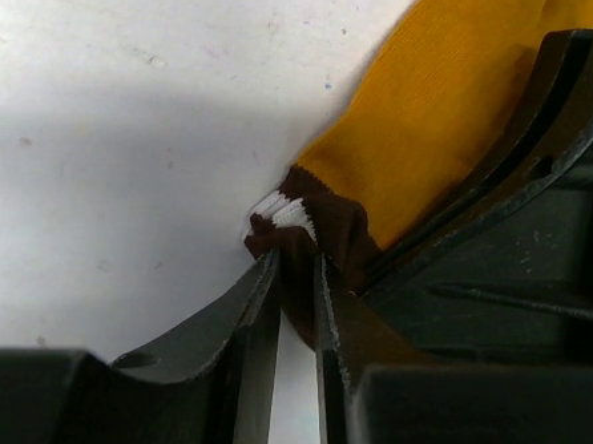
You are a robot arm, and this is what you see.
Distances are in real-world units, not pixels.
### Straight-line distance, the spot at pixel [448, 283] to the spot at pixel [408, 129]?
roughly 52 mm

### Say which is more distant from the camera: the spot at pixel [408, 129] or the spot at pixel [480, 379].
the spot at pixel [408, 129]

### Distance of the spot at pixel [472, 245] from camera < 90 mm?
no

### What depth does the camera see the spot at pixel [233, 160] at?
roughly 149 mm

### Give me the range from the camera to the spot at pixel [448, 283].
roughly 151 mm

